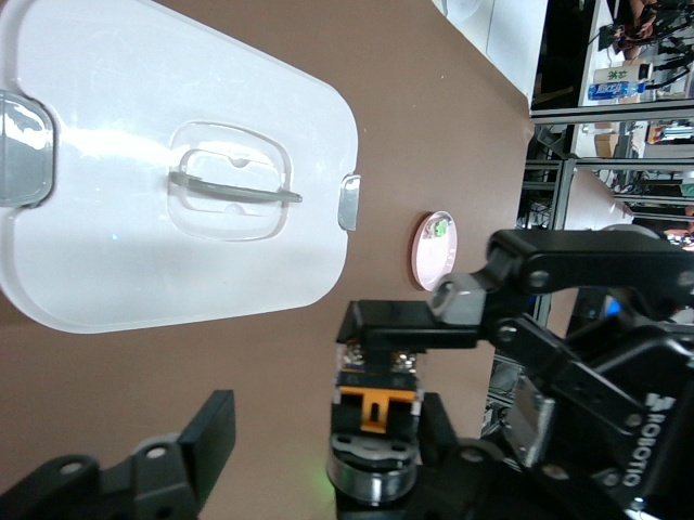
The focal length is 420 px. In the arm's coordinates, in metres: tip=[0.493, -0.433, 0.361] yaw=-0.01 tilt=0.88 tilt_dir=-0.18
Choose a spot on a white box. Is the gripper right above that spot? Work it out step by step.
White box: pixel (131, 260)
Spot straight below the gripper: (323, 423)
Offset right in the picture ≈ 0.022 m, ignoring height (the point only appears left of the landing spot because of the viewpoint)
Offset up in the picture ≈ 0.035 m
Picture right, in the arm's axes = (cos(yaw), sin(yaw)) = (cos(-0.01), sin(-0.01)) = (1.000, -0.010)
Picture up, in the arm's axes = (-sin(yaw), cos(yaw)) = (0.010, 1.000)
Move = offset right × picture right + offset up × picture up = 0.022 × (1.000, -0.010) + 0.035 × (0.010, 1.000) = (0.022, 0.035) m
New position = tip + move = (0.493, -0.433) + (0.022, 0.035) = (0.515, -0.398) m
Distance to move = √(0.022² + 0.035²) = 0.041 m
Lined up (within 0.02 m)? 0.041 ≥ 0.02, so no
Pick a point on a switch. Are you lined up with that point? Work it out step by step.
Switch: pixel (374, 404)
Spot straight below the gripper: (323, 423)
Offset right in the picture ≈ 0.013 m
Offset up in the picture ≈ 0.008 m
Picture right, in the arm's axes = (cos(yaw), sin(yaw)) = (cos(-0.01), sin(-0.01)) = (1.000, -0.010)
Picture up, in the arm's axes = (-sin(yaw), cos(yaw)) = (0.010, 1.000)
Move = offset right × picture right + offset up × picture up = 0.013 × (1.000, -0.010) + 0.008 × (0.010, 1.000) = (0.013, 0.008) m
New position = tip + move = (0.493, -0.433) + (0.013, 0.008) = (0.506, -0.425) m
Distance to move = √(0.013² + 0.008²) = 0.015 m
Lined up (within 0.02 m)? 0.015 < 0.02, so yes
